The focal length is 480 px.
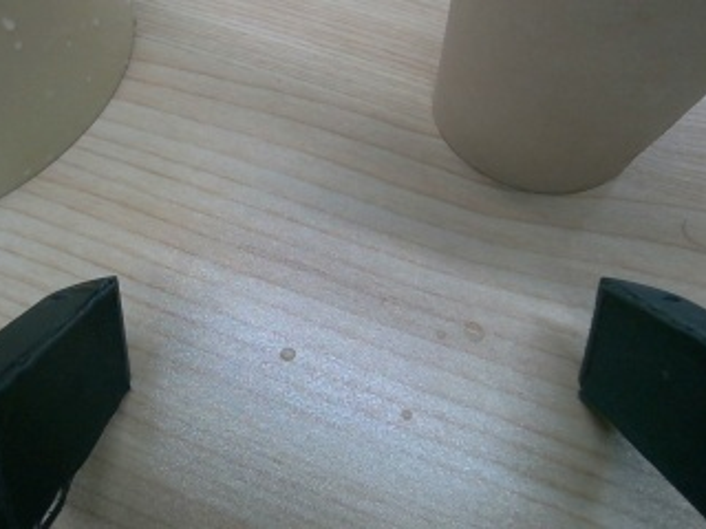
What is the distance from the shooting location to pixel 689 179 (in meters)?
0.128

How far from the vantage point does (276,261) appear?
11.0 centimetres

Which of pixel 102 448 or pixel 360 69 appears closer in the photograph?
pixel 102 448

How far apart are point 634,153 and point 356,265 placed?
0.067m

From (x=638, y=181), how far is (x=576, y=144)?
0.034 m

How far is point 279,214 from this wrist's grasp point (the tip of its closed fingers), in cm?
2.5

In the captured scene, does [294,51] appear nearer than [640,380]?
No

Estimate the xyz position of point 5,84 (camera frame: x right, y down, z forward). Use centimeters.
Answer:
(-7.4, -3.8, 9.5)

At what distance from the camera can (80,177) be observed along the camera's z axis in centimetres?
11.6

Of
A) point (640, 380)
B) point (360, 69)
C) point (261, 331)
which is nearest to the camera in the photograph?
point (640, 380)

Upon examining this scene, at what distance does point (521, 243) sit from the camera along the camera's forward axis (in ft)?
0.381

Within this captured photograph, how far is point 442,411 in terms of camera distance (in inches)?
3.88

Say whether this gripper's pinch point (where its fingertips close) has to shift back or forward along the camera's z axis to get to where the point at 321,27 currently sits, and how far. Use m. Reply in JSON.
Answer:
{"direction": "forward", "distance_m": 0.033}

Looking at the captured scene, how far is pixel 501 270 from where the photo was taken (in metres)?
0.113

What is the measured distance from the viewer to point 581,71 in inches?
3.41

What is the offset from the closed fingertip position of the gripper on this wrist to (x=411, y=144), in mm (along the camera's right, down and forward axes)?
(16, -38, 14)

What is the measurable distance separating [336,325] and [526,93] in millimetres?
60

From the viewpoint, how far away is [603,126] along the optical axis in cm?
9.8

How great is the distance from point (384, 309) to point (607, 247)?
0.055 metres

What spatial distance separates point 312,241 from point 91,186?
0.058 m

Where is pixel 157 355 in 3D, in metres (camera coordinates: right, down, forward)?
(-0.042, 0.020, 0.099)

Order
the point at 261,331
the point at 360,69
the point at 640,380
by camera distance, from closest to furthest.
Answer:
the point at 640,380, the point at 261,331, the point at 360,69

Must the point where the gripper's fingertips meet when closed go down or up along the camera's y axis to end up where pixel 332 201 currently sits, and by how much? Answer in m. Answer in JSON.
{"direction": "up", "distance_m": 0.022}

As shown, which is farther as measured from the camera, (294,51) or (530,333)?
(294,51)

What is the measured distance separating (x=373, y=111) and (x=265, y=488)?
9.6 cm

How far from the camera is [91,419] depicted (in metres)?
0.072

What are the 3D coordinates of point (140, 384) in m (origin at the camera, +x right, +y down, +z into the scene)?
(-0.044, 0.025, 0.096)
